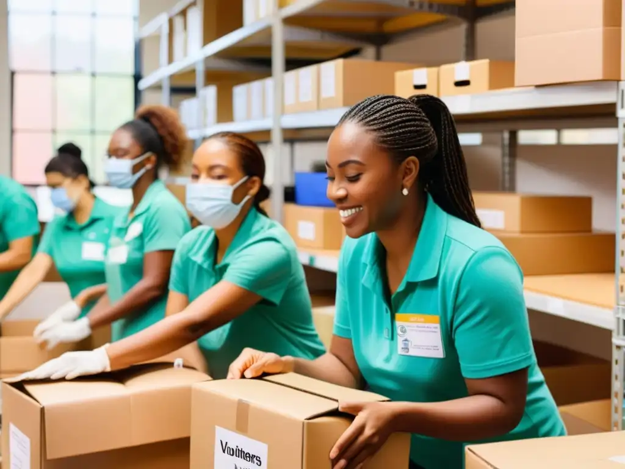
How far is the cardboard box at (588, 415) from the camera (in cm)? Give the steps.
Endpoints: (561, 417), (610, 410)
Real size ~ 12.6 cm
Apparent size = sqrt((610 - 561)**2 + (417 - 410)**2) = 49 px
Focal length ~ 810 px
Distance = focal length * real size / apparent size = 810 * 12.6 / 49 = 208.3 cm
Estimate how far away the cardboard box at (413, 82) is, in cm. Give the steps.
Endpoints: (394, 83), (438, 81)
Real size ~ 13.4 cm
Apparent size = sqrt((438 - 394)**2 + (83 - 81)**2) = 44 px
Distance = focal length * real size / apparent size = 810 * 13.4 / 44 = 246.7 cm
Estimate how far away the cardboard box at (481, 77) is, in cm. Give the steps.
Endpoints: (438, 80), (514, 73)
Real size ~ 20.8 cm
Apparent size = sqrt((514 - 438)**2 + (80 - 73)**2) = 76 px
Distance = focal length * real size / apparent size = 810 * 20.8 / 76 = 221.7 cm
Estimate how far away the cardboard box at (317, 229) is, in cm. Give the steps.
Endpoints: (283, 226), (343, 226)
Real size ~ 23.0 cm
Apparent size = 343 - 283 = 60 px
Distance = focal length * real size / apparent size = 810 * 23.0 / 60 = 310.5 cm
